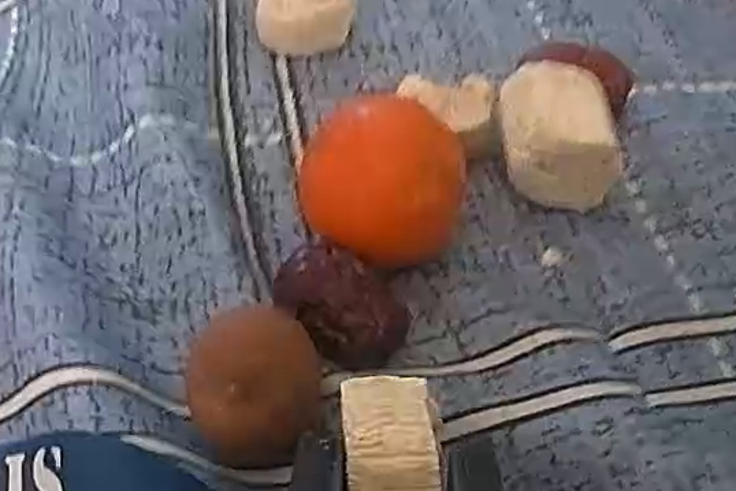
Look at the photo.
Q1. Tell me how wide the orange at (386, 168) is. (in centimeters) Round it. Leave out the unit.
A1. 3

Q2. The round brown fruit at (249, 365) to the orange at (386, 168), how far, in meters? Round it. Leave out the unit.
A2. 0.04

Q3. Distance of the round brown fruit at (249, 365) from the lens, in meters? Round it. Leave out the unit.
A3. 0.13

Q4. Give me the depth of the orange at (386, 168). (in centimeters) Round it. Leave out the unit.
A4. 15

